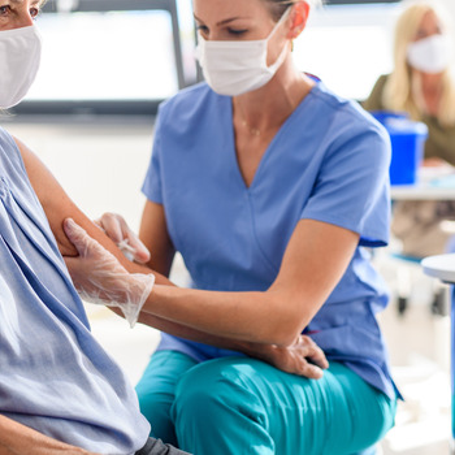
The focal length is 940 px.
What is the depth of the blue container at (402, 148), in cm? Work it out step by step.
Endpoints: (394, 113), (413, 185)
Actual size: about 22.9 cm
Apparent size = sqrt((413 - 394)^2 + (185 - 113)^2) = 74 px
Distance from the camera = focal length * actual size / apparent size = 940 * 22.9 / 74 = 290.9 cm
